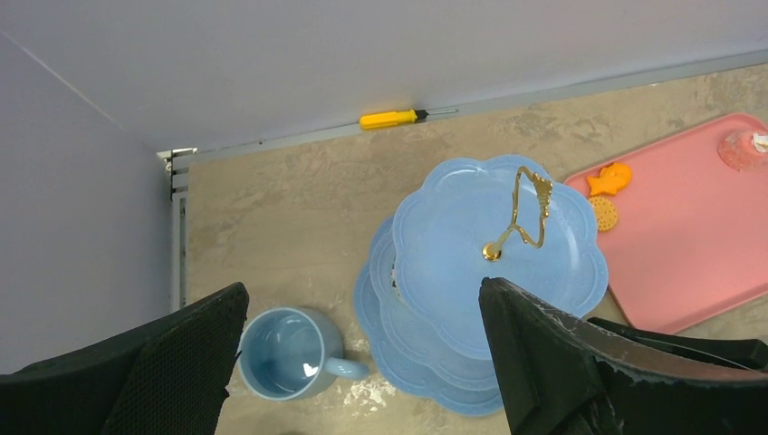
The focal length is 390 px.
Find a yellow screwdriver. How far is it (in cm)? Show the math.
Position in the image: (385, 120)
Endpoints: (359, 123), (457, 109)
Apparent span = sqrt((457 - 359)^2 + (123 - 109)^2) = 99 px
Physical span ≈ 14.8 cm
Distance from the camera = focal length * physical span / apparent span = 390 * 14.8 / 99 = 58.3 cm
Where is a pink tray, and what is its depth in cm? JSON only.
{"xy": [684, 246], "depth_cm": 48.7}
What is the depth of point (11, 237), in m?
0.342
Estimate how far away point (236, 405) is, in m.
0.458
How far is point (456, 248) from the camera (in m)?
0.298
